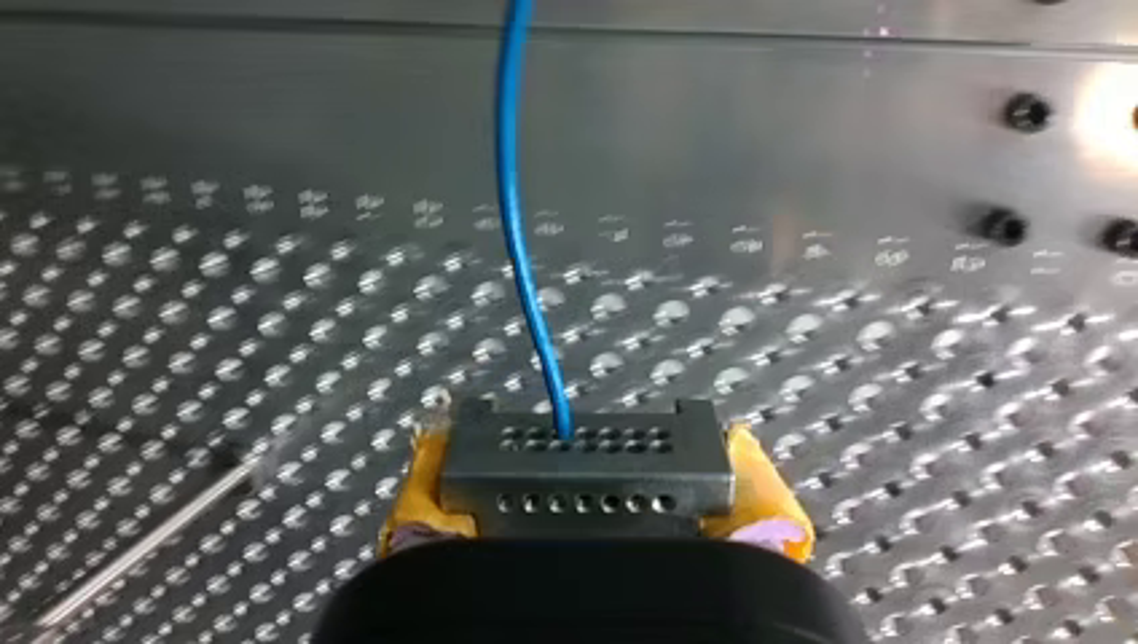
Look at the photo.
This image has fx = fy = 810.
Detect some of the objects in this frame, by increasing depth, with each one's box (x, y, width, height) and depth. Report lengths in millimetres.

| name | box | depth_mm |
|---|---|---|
| black screw | [1004, 91, 51, 43] | 208 |
| black screw | [980, 209, 51, 38] | 219 |
| metal rod | [32, 459, 226, 185] | 234 |

